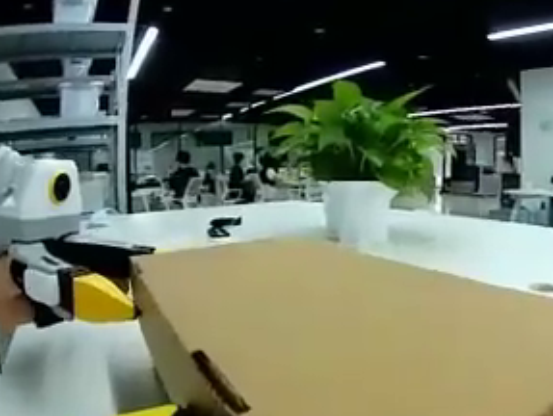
[INFO] the point at [176, 155] vs the point at [280, 305] nearer: the point at [280, 305]
[INFO] range offset the point at [145, 143] behind the point at [542, 26]: 2.90 m
[INFO] the point at [505, 95] camera depth: 4.47 m
[INFO] nearer of the point at [101, 297] and the point at [187, 286]: the point at [187, 286]
[INFO] the point at [280, 305] ↔ the point at [101, 297] distance: 0.14 m
